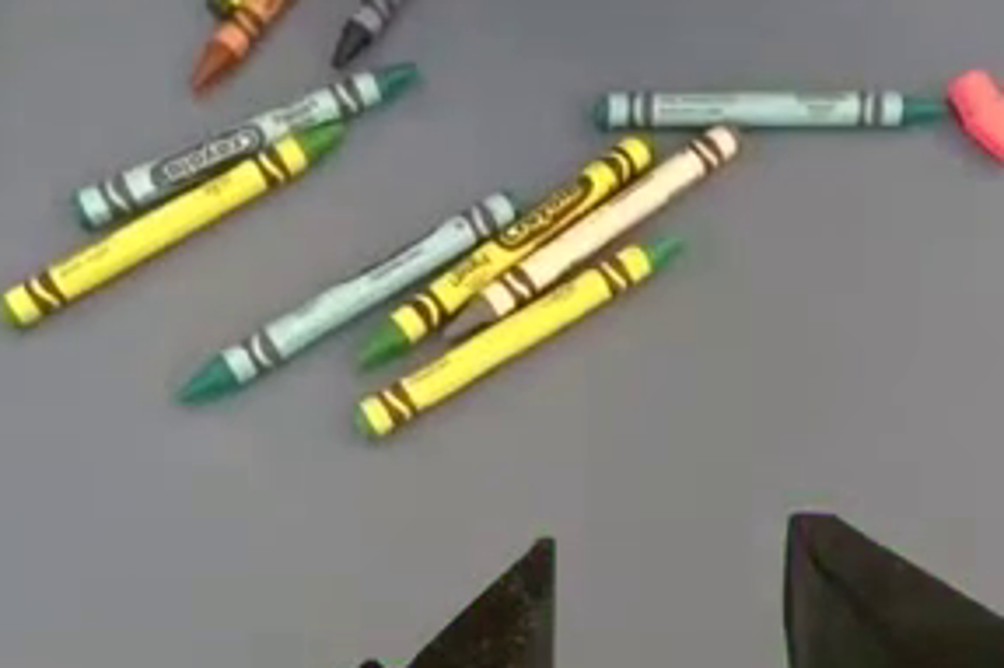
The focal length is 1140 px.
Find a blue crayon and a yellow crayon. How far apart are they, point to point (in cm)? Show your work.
Blue crayon: pixel (355, 295), depth ≈ 26.8 cm
Yellow crayon: pixel (624, 271), depth ≈ 27.2 cm
Difference across the image ≈ 6.4 cm
Depth difference = 27.2 - 26.8 = 0.4 cm
Distance = √(difference across the image² + depth difference²) = √(6.4² + 0.4²) = 6.4 cm
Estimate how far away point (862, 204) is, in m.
0.290
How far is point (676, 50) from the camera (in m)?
0.300
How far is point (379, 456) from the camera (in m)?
0.260
